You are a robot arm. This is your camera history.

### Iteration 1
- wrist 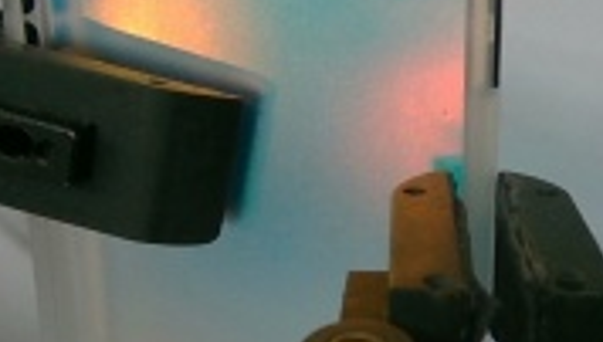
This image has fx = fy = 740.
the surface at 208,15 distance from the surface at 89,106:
2.4 centimeters
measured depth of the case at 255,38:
9.5 centimeters
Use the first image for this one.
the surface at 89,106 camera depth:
10.9 centimeters

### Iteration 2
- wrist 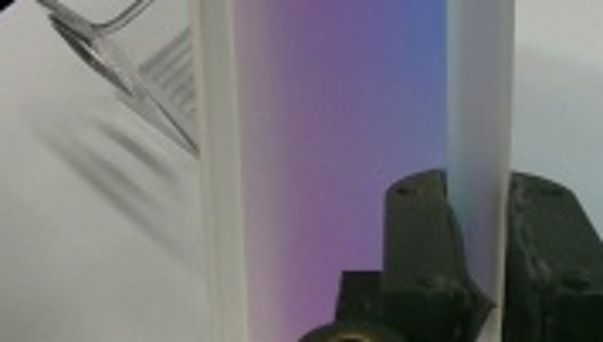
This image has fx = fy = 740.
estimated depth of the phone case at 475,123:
7.5 centimeters

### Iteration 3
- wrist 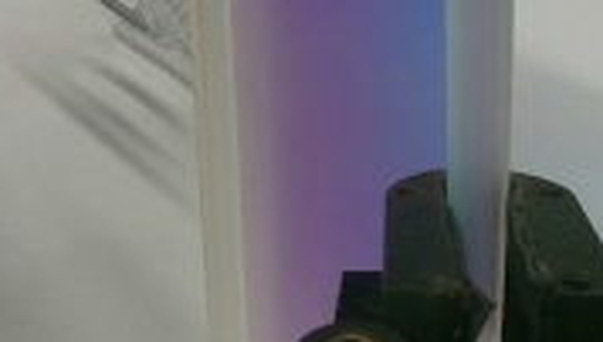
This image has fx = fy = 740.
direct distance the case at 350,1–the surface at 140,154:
18.5 centimeters
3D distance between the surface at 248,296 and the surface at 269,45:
5.2 centimeters
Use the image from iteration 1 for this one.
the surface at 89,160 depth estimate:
11.0 centimeters
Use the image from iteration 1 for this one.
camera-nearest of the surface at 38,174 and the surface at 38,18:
the surface at 38,174
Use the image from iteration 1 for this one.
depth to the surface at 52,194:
11.2 centimeters
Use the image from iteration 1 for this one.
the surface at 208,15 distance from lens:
9.8 centimeters
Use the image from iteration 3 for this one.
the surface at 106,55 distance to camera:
32.5 centimeters
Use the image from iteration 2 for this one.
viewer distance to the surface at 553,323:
6.6 centimeters
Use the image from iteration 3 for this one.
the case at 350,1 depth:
10.6 centimeters
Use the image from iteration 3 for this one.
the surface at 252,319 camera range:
14.9 centimeters
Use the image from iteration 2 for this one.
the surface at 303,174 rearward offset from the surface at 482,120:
5.0 centimeters
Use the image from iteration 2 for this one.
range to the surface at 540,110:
24.8 centimeters
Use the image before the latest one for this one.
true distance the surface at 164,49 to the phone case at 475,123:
21.5 centimeters
